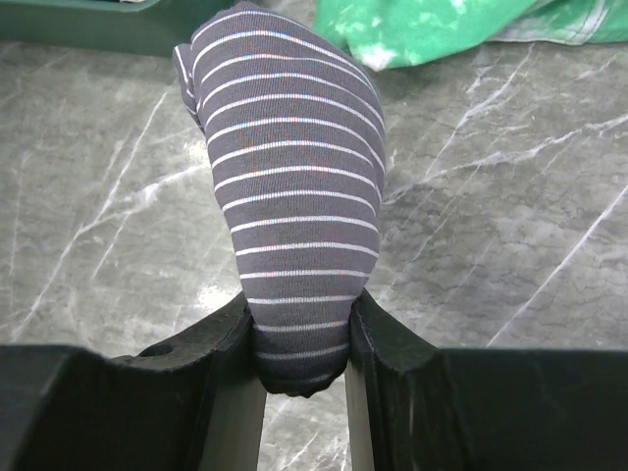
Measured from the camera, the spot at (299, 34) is 10.3 cm away.
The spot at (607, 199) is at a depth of 24.2 cm.
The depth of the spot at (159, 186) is 28.6 cm.
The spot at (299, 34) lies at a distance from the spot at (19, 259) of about 31.9 cm.
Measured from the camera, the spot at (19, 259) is 30.4 cm away.
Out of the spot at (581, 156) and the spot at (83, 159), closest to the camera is the spot at (581, 156).
